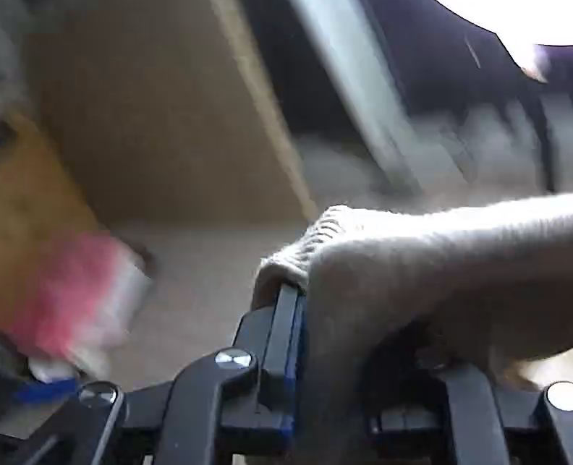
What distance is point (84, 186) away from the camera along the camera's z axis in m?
0.800

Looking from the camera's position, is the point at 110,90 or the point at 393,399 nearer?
the point at 393,399

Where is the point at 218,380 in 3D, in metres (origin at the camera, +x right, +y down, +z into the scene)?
(-0.013, 0.027, 0.077)

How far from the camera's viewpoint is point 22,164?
854mm

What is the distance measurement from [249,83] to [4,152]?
664 millimetres

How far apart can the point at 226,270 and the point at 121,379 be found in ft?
0.684

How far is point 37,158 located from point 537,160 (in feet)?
3.132

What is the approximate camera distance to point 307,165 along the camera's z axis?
26.60 inches

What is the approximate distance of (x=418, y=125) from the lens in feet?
1.967

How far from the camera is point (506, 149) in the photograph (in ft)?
1.590

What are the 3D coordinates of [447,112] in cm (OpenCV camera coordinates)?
(22.0, -16.0, 56.3)

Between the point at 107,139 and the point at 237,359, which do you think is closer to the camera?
the point at 237,359

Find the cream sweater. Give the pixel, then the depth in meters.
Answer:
(474,261), 0.083 meters

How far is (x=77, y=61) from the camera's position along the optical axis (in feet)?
1.977

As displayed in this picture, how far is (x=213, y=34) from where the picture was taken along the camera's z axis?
0.468 m

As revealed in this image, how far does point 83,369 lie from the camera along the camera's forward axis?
58.8cm

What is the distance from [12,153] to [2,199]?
4.02 inches

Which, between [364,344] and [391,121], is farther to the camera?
[391,121]
